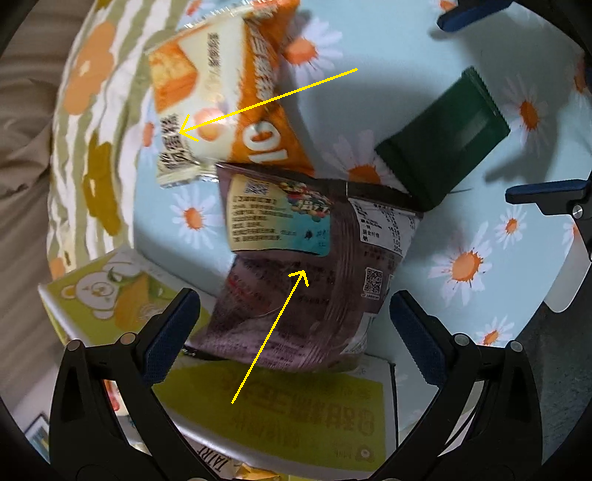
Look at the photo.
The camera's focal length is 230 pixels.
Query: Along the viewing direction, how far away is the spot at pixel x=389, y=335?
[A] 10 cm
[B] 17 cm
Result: B
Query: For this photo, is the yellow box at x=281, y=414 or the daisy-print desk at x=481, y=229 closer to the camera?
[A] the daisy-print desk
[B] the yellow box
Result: B
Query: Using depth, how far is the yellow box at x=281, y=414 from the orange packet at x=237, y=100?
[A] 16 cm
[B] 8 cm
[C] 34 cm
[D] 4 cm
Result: A
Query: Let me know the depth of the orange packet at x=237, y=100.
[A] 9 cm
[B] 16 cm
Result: A
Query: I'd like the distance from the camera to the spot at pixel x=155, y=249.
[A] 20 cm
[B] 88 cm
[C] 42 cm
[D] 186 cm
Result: A
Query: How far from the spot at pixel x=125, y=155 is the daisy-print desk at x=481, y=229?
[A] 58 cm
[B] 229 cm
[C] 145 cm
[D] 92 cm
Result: A
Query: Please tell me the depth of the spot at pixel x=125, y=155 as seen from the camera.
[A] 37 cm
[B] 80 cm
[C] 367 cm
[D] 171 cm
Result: A
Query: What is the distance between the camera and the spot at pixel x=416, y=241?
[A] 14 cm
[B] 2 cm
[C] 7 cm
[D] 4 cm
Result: A
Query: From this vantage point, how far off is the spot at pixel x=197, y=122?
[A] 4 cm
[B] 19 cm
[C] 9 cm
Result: C
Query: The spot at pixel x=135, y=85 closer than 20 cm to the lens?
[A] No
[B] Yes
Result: A
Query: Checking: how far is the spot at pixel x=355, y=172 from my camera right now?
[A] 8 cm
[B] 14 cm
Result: B
